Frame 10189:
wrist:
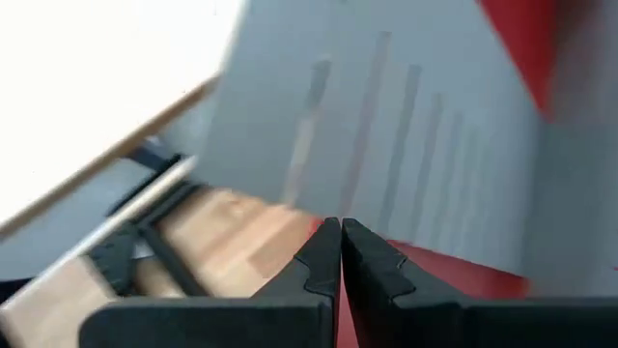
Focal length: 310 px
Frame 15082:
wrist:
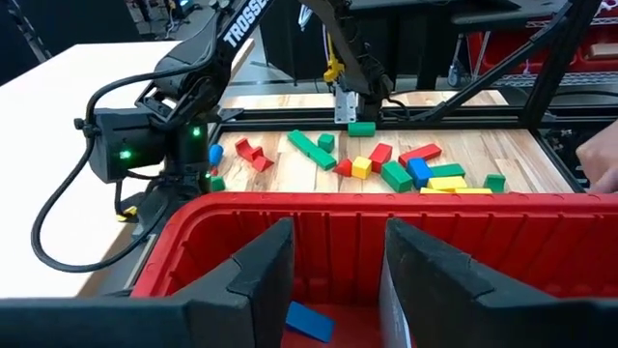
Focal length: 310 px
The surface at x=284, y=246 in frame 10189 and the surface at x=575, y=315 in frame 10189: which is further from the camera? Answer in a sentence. Of the surface at x=284, y=246 in frame 10189 and the surface at x=575, y=315 in frame 10189, the more remote from the camera is the surface at x=284, y=246 in frame 10189.
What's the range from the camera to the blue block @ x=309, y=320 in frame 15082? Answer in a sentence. Relative to the camera, the blue block @ x=309, y=320 in frame 15082 sits at a depth of 40.4 centimetres.
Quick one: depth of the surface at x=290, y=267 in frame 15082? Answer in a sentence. In camera coordinates, the surface at x=290, y=267 in frame 15082 has a depth of 8.8 centimetres.
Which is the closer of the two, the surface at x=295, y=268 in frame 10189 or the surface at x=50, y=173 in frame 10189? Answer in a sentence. From the camera's viewpoint, the closer of the surface at x=295, y=268 in frame 10189 and the surface at x=50, y=173 in frame 10189 is the surface at x=295, y=268 in frame 10189.
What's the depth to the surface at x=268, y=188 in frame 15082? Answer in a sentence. The camera is separated from the surface at x=268, y=188 in frame 15082 by 62.1 centimetres.
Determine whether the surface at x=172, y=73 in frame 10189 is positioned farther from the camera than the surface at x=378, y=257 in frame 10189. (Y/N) Y
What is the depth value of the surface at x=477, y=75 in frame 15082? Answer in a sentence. Seen from the camera, the surface at x=477, y=75 in frame 15082 lies at a depth of 204.9 centimetres.
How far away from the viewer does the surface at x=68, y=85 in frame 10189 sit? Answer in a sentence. Measured from the camera, the surface at x=68, y=85 in frame 10189 is 35.2 centimetres away.
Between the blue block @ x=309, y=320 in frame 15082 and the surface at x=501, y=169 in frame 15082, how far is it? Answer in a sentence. The 3D distance between the surface at x=501, y=169 in frame 15082 and the blue block @ x=309, y=320 in frame 15082 comes to 47.4 centimetres.
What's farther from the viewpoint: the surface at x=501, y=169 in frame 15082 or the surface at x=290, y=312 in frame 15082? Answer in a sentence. Between the surface at x=501, y=169 in frame 15082 and the surface at x=290, y=312 in frame 15082, the one lying at greater depth is the surface at x=501, y=169 in frame 15082.
